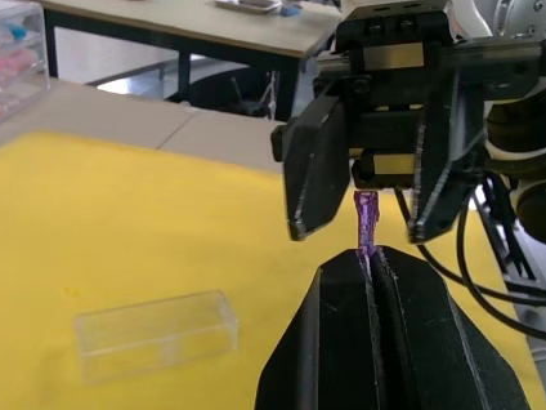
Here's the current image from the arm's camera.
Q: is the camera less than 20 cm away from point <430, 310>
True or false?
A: true
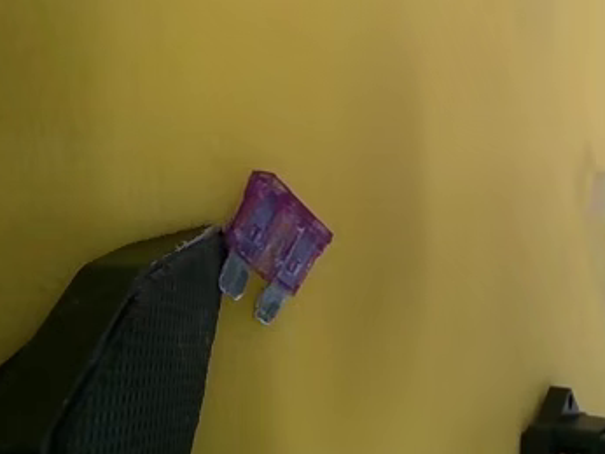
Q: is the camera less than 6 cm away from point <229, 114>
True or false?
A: false
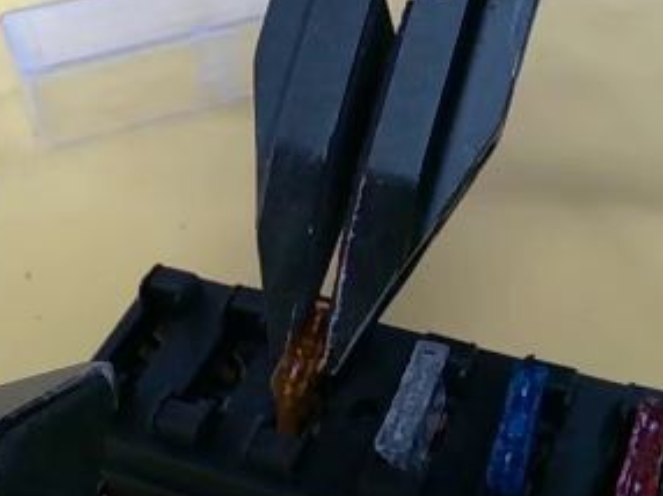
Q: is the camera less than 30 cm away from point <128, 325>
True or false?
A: true
